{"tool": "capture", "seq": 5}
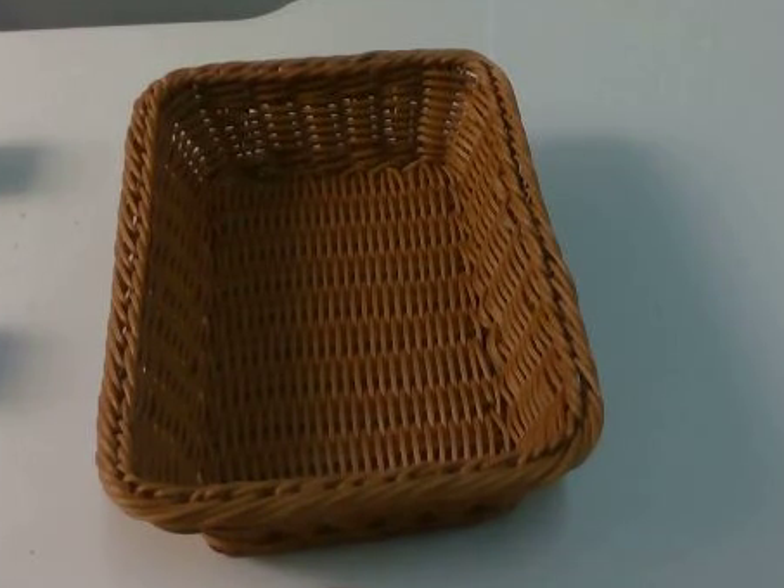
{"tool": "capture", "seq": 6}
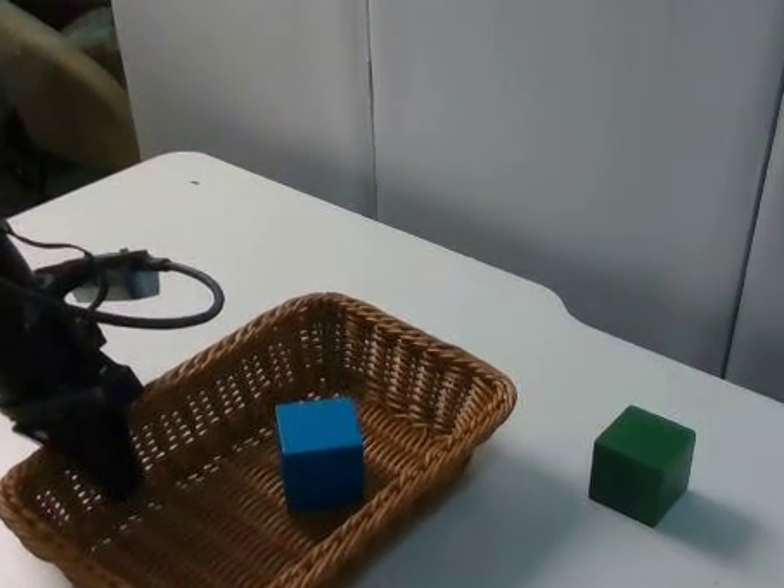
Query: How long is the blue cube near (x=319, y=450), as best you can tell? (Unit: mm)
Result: 71 mm
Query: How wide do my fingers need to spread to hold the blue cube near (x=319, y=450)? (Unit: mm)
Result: 51 mm
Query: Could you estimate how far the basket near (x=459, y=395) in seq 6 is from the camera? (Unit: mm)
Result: 733 mm
